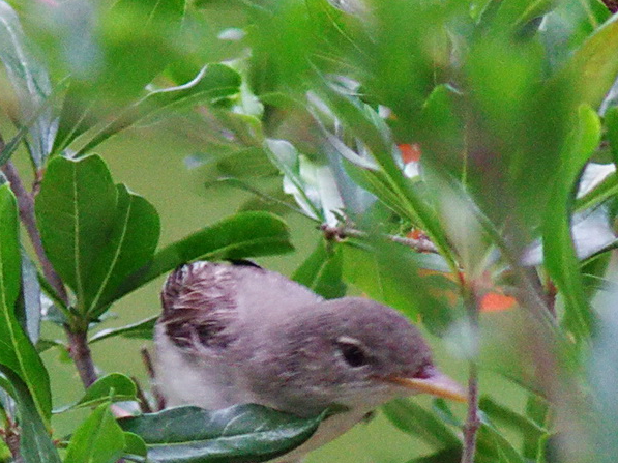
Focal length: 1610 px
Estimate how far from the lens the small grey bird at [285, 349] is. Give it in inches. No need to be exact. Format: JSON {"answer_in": 12}
